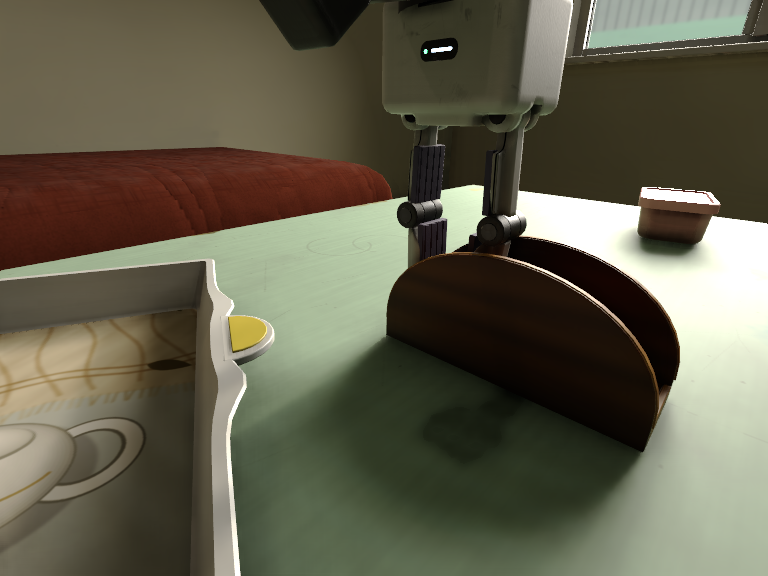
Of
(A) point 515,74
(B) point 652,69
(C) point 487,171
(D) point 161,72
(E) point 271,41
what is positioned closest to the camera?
(A) point 515,74

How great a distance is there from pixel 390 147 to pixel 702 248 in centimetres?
203.2

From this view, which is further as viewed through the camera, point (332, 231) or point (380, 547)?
point (332, 231)

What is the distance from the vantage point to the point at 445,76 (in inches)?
6.95

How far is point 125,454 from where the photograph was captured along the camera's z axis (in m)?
0.154

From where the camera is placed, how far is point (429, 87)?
0.183 metres

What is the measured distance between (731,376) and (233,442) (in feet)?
0.808

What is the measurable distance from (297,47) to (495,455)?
0.541 ft

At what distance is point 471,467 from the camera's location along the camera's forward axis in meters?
0.155

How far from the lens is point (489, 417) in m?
0.181

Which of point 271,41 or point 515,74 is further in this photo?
point 271,41

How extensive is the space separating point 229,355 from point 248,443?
3.6cm

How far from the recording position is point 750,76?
5.512 feet

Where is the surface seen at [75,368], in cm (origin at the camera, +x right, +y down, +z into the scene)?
(-15.4, 4.0, 20.6)

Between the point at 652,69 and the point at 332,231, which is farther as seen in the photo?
the point at 652,69

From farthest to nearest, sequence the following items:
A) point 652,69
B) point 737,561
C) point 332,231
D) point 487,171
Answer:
point 652,69 → point 332,231 → point 487,171 → point 737,561

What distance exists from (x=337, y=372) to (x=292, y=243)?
242mm

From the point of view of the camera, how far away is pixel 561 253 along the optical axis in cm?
20.7

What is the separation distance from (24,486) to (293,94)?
189.1 cm

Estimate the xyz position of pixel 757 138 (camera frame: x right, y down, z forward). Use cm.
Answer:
(155.8, -62.3, 171.5)

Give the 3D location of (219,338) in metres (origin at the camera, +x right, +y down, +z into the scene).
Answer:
(-0.072, 0.022, 0.180)

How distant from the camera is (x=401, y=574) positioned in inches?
4.65

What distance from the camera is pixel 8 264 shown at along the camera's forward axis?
0.565 m
